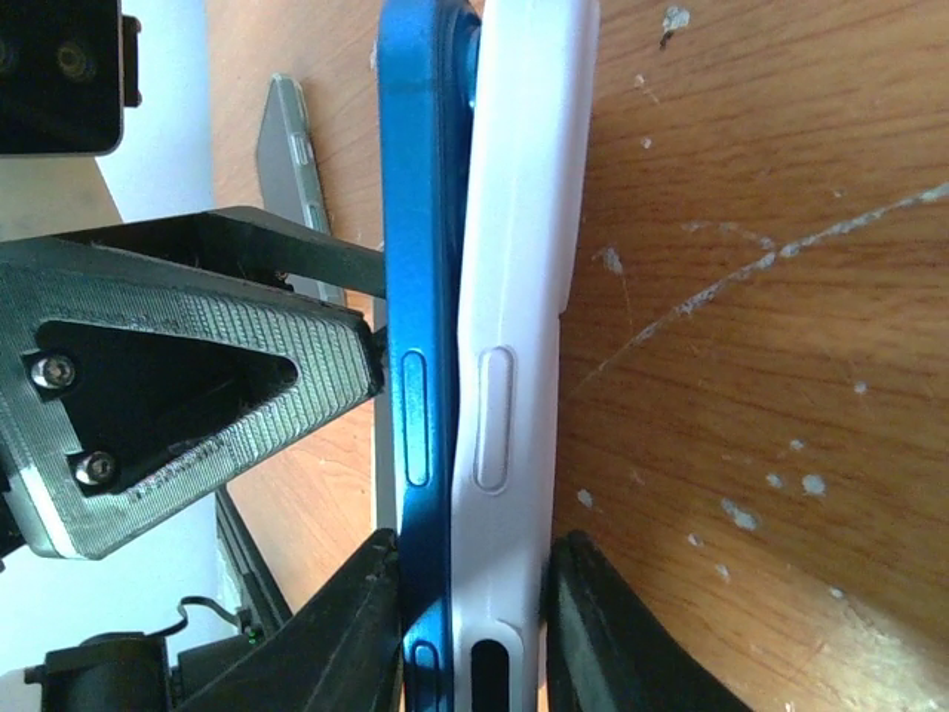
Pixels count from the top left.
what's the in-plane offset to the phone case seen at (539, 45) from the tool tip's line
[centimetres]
Shift 0.6 cm right and 7.4 cm up.
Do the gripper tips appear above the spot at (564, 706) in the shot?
Yes.
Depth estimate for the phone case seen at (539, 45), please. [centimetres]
Maybe 6.5 cm.
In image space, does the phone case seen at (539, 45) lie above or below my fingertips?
In the shot, the phone case seen at (539, 45) is above the fingertips.
